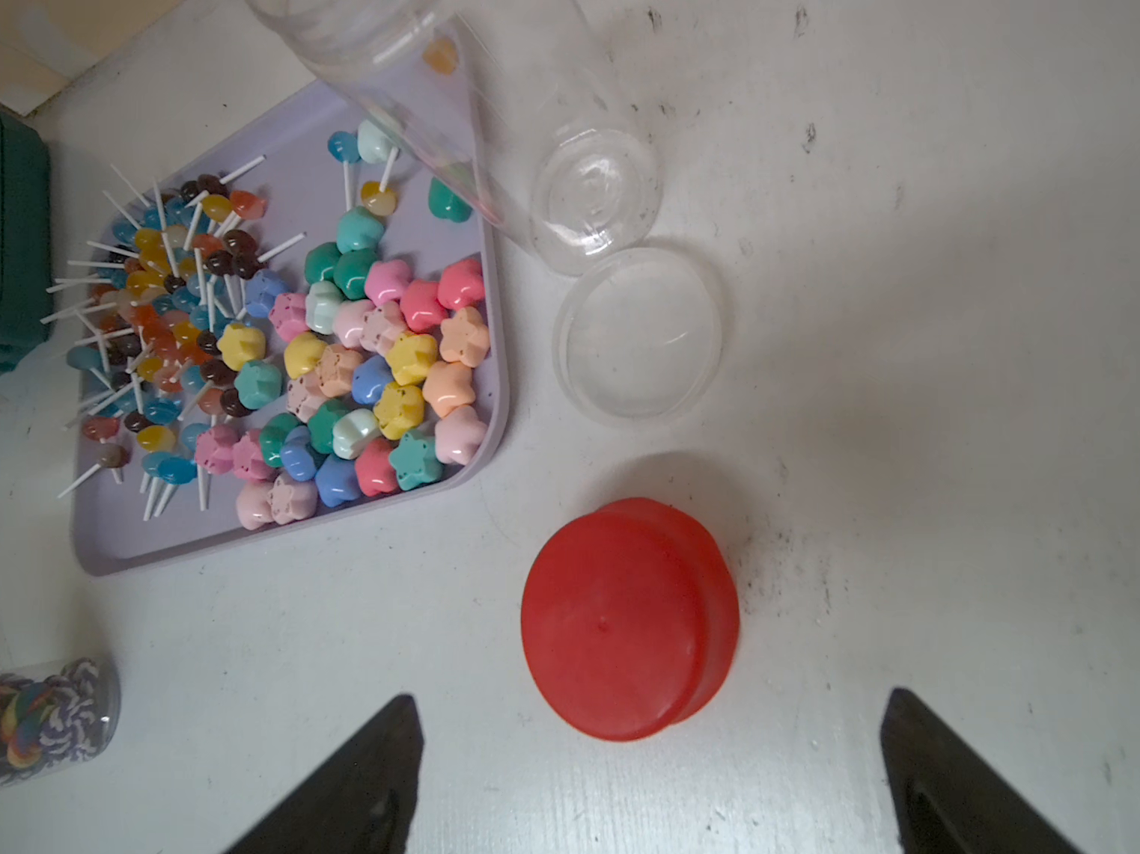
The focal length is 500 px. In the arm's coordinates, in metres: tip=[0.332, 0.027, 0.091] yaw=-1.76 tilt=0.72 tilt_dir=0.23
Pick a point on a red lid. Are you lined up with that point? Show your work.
Red lid: at (627, 617)
Going straight down, the gripper lands at: (705, 661)
Offset right in the picture: about -0.023 m
Offset up in the picture: about 0.011 m
Picture right, in the arm's axes = (cos(yaw), sin(yaw)) = (cos(-1.76), sin(-1.76)) = (-0.188, -0.982)
Picture up, in the arm's axes = (-sin(yaw), cos(yaw)) = (0.982, -0.188)
Move = offset right * picture right + offset up * picture up = -0.023 * (-0.188, -0.982) + 0.011 * (0.982, -0.188) = (0.015, 0.021) m
New position = tip + move = (0.332, 0.027) + (0.015, 0.021) = (0.347, 0.048) m
Length of the move = sqrt(0.015^2 + 0.021^2) = 0.026 m
Lined up (within 0.02 m)? 0.026 >= 0.02, so no
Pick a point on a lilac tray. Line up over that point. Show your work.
Lilac tray: at (163, 537)
Going straight down, the gripper lands at: (705, 661)
Offset right in the picture: about -0.317 m
Offset up in the picture: about 0.033 m
Picture right, in the arm's axes = (cos(yaw), sin(yaw)) = (cos(-1.76), sin(-1.76)) = (-0.188, -0.982)
Picture up, in the arm's axes = (-sin(yaw), cos(yaw)) = (0.982, -0.188)
Move = offset right * picture right + offset up * picture up = -0.317 * (-0.188, -0.982) + 0.033 * (0.982, -0.188) = (0.092, 0.305) m
New position = tip + move = (0.332, 0.027) + (0.092, 0.305) = (0.424, 0.332) m
Length of the move = sqrt(0.092^2 + 0.305^2) = 0.319 m
Lined up already (within 0.02 m)? 0.319 >= 0.02, so no
